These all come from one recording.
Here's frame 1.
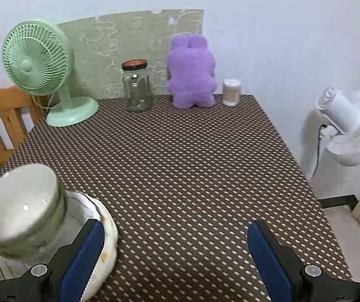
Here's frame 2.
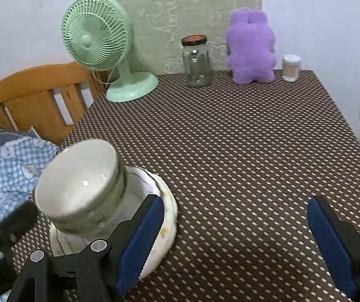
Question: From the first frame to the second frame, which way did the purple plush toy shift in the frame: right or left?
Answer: Right

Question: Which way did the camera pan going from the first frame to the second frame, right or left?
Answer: Left

